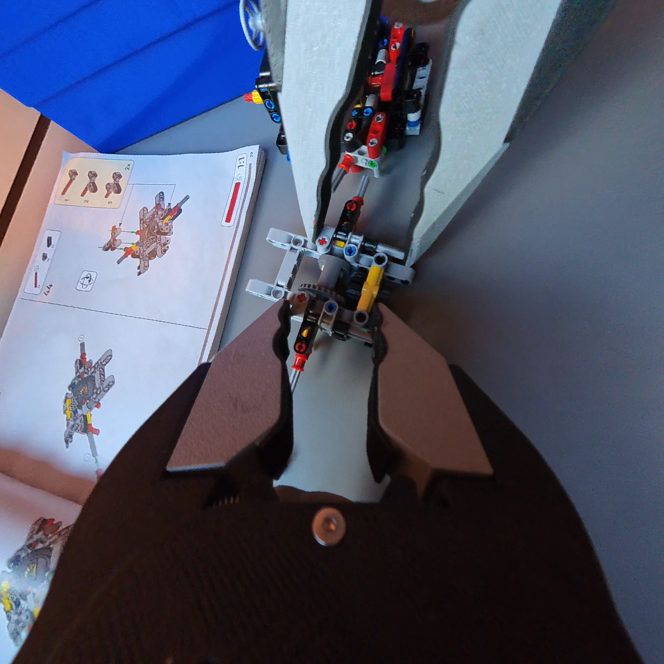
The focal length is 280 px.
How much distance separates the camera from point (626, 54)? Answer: About 156 millimeters
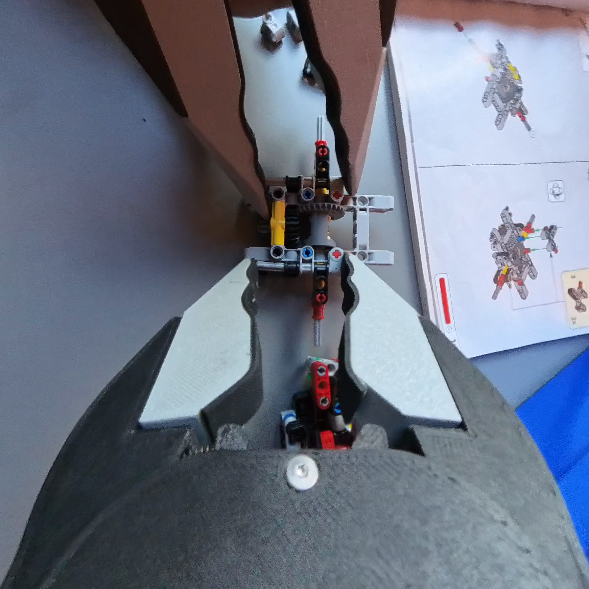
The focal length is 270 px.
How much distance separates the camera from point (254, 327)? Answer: About 90 millimeters
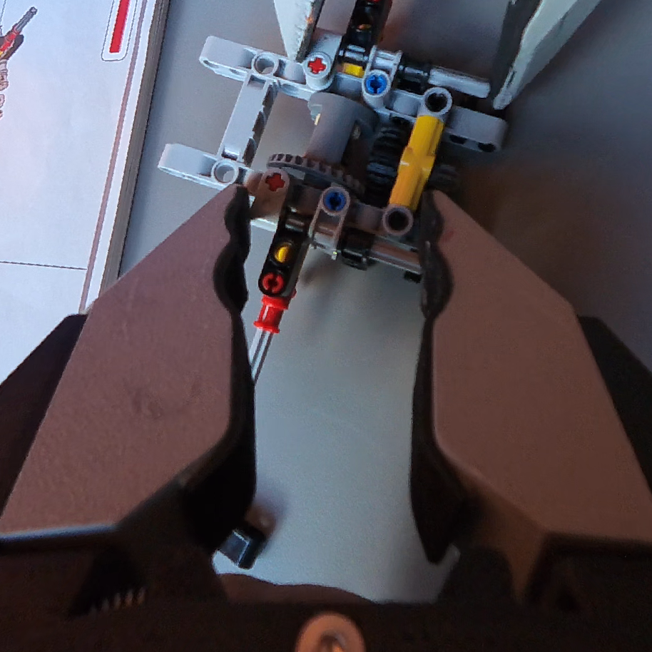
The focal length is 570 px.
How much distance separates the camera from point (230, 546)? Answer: About 159 millimeters
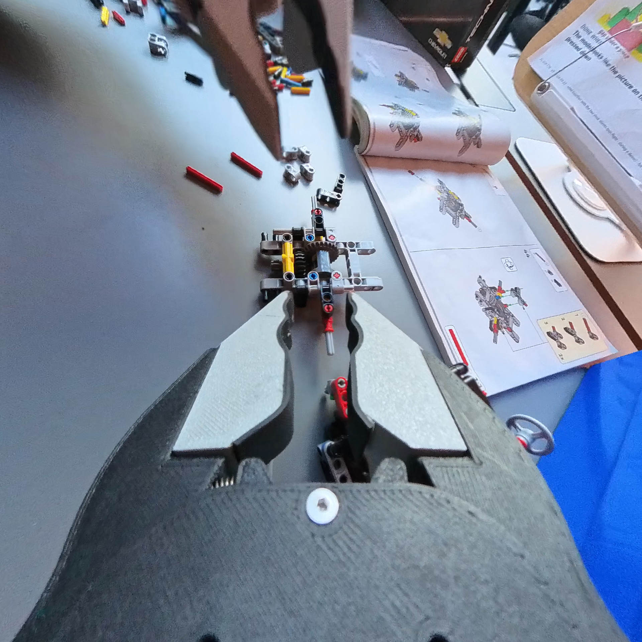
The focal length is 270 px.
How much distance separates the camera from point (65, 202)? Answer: About 178 millimeters
